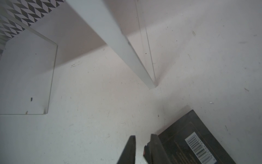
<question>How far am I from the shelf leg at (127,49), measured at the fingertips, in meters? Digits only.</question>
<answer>0.081</answer>
